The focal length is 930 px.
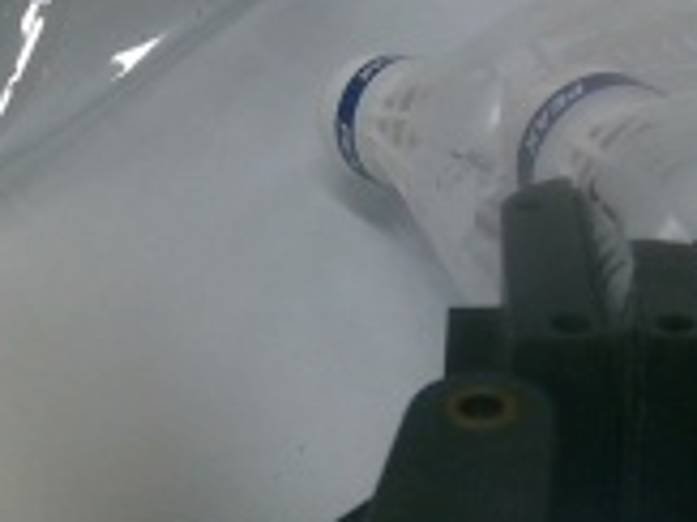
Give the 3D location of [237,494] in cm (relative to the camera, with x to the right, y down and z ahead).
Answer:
(-1.8, 3.9, 16.4)

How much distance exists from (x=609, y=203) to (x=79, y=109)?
166 mm

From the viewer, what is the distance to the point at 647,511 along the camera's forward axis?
0.252 feet

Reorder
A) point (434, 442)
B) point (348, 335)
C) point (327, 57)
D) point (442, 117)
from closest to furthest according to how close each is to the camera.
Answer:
point (434, 442), point (442, 117), point (348, 335), point (327, 57)

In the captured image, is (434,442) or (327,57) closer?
(434,442)

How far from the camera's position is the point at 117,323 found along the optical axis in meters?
0.20

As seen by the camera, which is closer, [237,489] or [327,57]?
[237,489]

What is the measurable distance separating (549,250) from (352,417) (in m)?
0.08

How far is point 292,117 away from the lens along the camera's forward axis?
216 millimetres

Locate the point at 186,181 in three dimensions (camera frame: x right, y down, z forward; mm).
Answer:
(-35, -18, 214)

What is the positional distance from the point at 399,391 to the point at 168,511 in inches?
1.70

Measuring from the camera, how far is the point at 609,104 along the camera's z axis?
0.12 meters

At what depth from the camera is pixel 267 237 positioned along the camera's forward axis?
0.20 metres

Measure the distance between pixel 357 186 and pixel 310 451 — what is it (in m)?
0.06

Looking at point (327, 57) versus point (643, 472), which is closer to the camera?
point (643, 472)

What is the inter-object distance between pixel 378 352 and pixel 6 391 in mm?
75

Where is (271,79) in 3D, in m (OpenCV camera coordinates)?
(-0.018, -0.044, 0.226)

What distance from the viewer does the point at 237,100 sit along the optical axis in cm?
22.5

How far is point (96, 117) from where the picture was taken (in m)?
0.24

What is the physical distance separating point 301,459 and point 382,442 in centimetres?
1.4

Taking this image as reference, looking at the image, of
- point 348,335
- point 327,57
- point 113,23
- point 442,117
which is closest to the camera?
point 442,117

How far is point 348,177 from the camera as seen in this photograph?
198mm

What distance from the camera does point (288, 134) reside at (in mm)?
212
